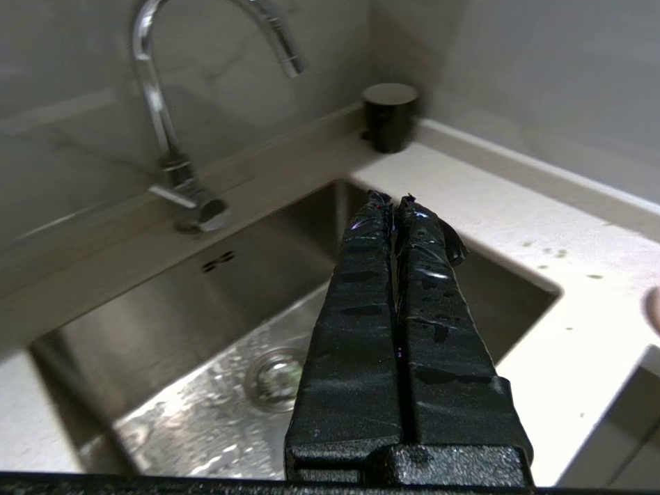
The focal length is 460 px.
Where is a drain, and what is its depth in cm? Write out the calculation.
Position in the image: (274, 372)
Opposite edges: (265, 411), (279, 349)
Span in pixels = sqrt((279 - 265)^2 + (411 - 349)^2) = 64 px
Actual span: about 10.5 cm
Depth = focal length * actual span / span in pixels = 460 * 10.5 / 64 = 75.5 cm
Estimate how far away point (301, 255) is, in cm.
79.8
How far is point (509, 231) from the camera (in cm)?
63.8
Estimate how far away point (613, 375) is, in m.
0.460
